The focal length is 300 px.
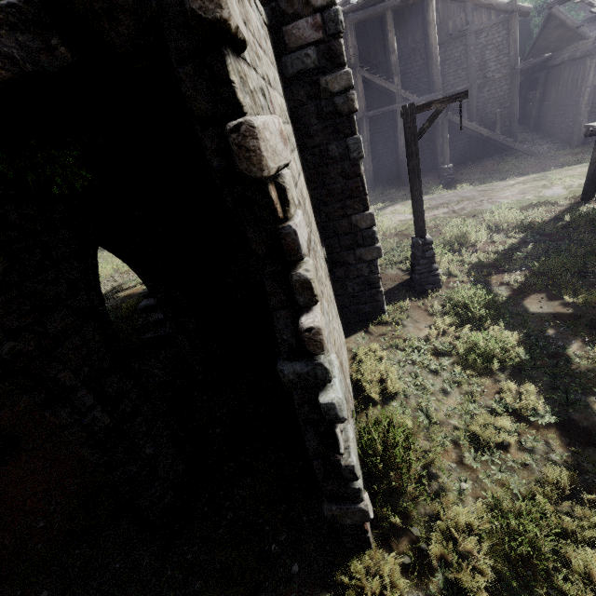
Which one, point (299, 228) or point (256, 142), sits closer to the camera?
point (256, 142)

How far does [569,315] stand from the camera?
737 cm

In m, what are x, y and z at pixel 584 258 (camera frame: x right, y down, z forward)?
(8.79, -1.22, 9.15)

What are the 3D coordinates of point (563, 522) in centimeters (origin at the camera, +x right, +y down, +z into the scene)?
(363, 307, 407)

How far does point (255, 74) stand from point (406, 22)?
2330 centimetres

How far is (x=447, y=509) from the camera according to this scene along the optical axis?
4.38 meters

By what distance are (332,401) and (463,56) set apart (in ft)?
83.6

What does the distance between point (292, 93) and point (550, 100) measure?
969 inches

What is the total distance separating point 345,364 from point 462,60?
23360 millimetres

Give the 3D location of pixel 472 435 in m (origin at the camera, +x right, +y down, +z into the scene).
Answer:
(3.19, 2.51, 5.45)

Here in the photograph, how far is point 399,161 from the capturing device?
20719 mm

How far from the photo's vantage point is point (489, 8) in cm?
1808

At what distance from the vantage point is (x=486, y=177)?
1842 cm

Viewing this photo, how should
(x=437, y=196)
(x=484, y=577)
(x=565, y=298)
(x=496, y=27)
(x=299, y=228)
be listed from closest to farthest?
(x=299, y=228) < (x=484, y=577) < (x=565, y=298) < (x=437, y=196) < (x=496, y=27)

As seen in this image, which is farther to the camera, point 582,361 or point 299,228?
point 582,361

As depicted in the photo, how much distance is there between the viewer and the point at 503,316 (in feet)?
25.7

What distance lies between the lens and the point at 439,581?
389cm

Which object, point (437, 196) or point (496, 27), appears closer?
point (437, 196)

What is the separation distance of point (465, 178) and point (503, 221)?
916 cm

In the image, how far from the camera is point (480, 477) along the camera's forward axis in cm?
486

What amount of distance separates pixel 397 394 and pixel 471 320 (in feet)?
10.7

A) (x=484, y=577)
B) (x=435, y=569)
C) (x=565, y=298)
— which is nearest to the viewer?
(x=484, y=577)

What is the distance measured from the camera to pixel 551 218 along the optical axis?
1198 cm
